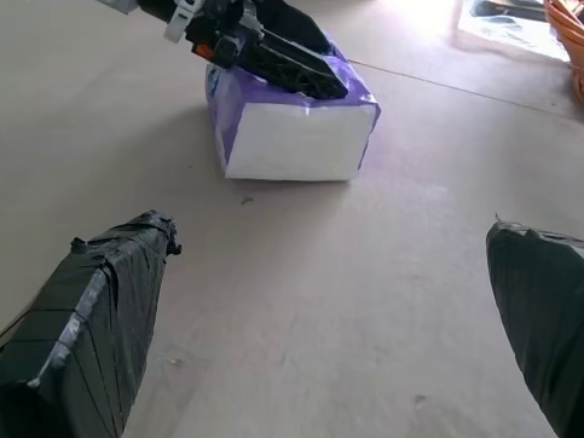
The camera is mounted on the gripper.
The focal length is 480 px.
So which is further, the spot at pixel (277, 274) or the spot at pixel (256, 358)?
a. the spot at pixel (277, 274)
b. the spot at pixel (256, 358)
a
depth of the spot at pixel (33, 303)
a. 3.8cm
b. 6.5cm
b
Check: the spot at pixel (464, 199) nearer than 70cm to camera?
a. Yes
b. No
a
